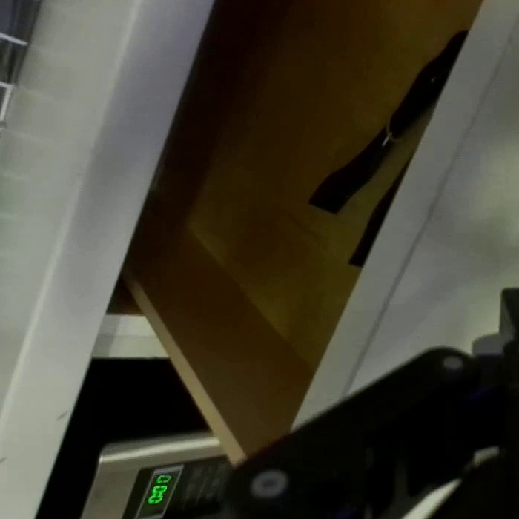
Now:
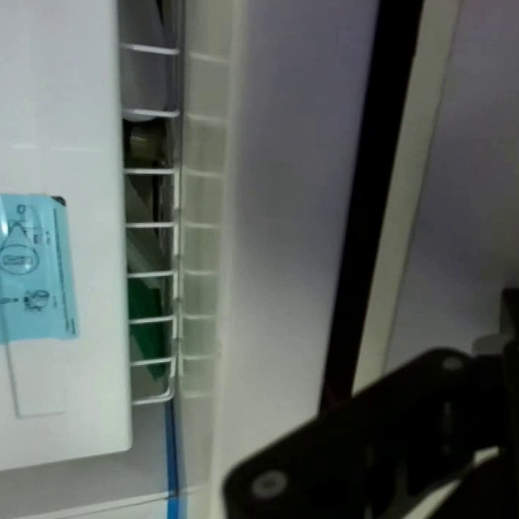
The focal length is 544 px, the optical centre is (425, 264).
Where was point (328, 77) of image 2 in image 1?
[178, 30]
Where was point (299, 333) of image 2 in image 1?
[132, 175]
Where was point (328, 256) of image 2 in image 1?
[160, 130]
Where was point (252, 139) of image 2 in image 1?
[130, 50]
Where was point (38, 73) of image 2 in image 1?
out of view
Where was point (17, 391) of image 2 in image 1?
out of view
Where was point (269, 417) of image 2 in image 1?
[100, 228]
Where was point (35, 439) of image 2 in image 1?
out of view
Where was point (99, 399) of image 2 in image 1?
out of view
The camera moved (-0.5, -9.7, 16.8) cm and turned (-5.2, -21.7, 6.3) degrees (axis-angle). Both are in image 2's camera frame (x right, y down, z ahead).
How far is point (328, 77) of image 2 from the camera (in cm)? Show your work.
Match in image 1: (178, 30)
Lens distortion: small
Without the rotation = (178, 30) rotated by (5.2, 21.7, -6.3) degrees = (369, 12)
Shift in y = 12 − 77 = -65 px
Pixels from centre = 12 − 264 = -252 px
Depth = (focal length × move down − pixels from centre × move ahead) ÷ shift = (544 × (-9.7) − (-252) × 16.8) ÷ (-65) = (-5276.8 − (-4233.6)) ÷ (-65) = -1043.2 ÷ (-65) = 16.0 cm
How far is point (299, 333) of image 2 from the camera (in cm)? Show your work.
Match in image 1: (132, 175)
Lens distortion: small
Without the rotation = (132, 175) rotated by (5.2, 21.7, -6.3) degrees = (350, 156)
Shift in y = 156 − 333 = -177 px
Pixels from centre = 156 − 264 = -108 px
Depth = (focal length × move down − pixels from centre × move ahead) ÷ shift = (544 × (-9.7) − (-108) × 16.8) ÷ (-177) = (-5276.8 − (-1814.4)) ÷ (-177) = -3462.4 ÷ (-177) = 19.6 cm
